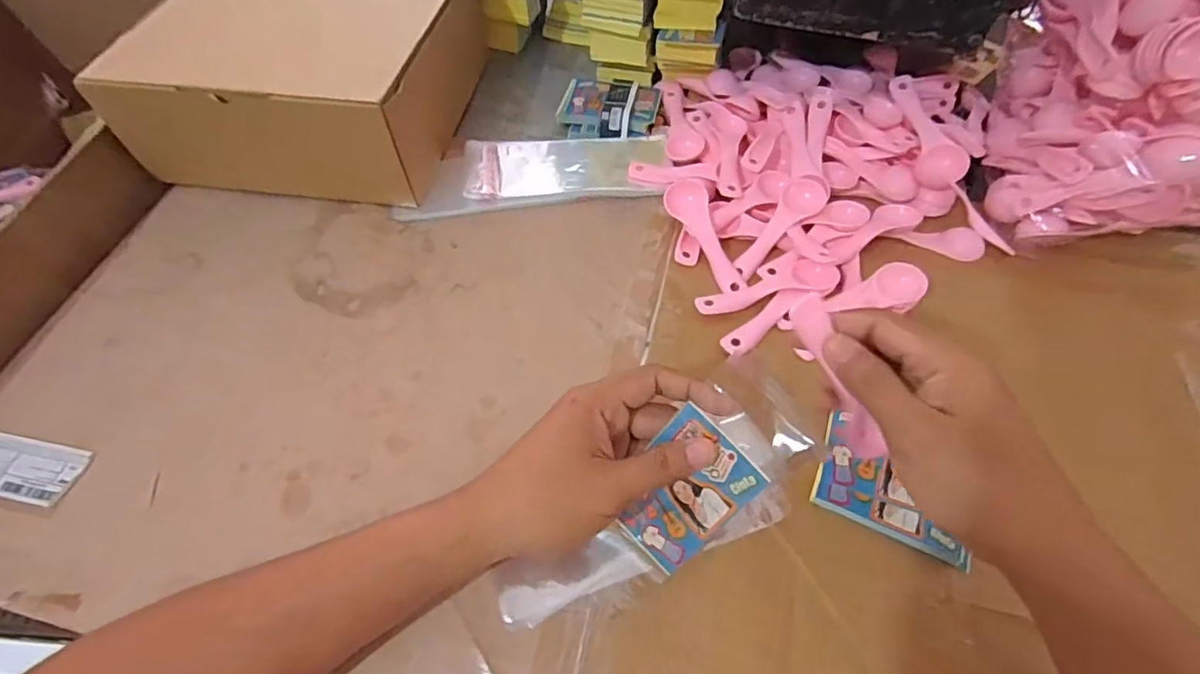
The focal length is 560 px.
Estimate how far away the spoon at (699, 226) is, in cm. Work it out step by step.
Edge pixels: (678, 181), (725, 292)
True span across the line of sight ≈ 10.0 cm
Span in the image = sqrt((725 - 678)^2 + (292 - 181)^2) = 121 px
Depth = focal length * true span / span in the image = 560 * 10.0 / 121 = 46.3 cm
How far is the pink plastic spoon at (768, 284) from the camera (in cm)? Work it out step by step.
Edge pixels: (694, 301), (840, 272)
True span across the line of sight ≈ 11.5 cm
Span in the image = sqrt((840 - 694)^2 + (301 - 272)^2) = 149 px
Depth = focal length * true span / span in the image = 560 * 11.5 / 149 = 43.2 cm
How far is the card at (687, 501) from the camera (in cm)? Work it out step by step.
Edge pixels: (629, 535), (732, 439)
True span across the line of sight ≈ 8.1 cm
Span in the image = sqrt((732 - 629)^2 + (535 - 439)^2) = 141 px
Depth = focal length * true span / span in the image = 560 * 8.1 / 141 = 32.2 cm
